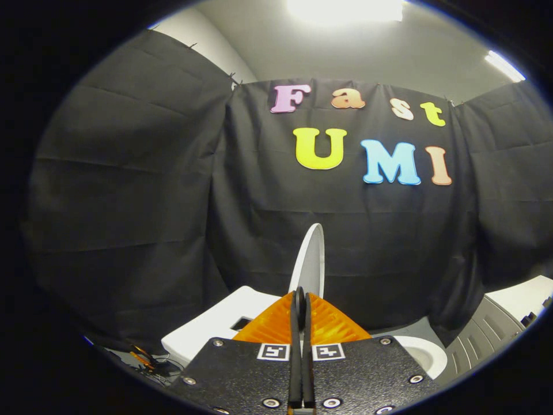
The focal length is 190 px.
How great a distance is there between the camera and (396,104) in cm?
97.5

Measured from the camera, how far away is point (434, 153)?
2.841 feet

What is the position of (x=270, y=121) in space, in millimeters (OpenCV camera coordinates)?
(-59, -646, 1133)

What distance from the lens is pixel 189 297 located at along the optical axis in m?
0.815

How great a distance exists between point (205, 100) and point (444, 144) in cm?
165.7

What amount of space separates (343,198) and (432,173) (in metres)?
0.638

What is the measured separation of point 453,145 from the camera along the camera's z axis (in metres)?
0.822

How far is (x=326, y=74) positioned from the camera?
173.0 cm

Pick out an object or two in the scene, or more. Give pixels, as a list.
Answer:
- toilet lid (310, 259)
- bowl (424, 354)

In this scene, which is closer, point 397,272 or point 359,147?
point 397,272

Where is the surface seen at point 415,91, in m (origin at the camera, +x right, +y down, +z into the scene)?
(1.075, -1.150, 0.943)

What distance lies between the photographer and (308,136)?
42.66 inches

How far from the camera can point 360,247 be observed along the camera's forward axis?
3.064 ft

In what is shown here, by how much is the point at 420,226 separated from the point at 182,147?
4.684 ft

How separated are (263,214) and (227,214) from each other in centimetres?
21.4

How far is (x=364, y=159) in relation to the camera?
3.236 feet
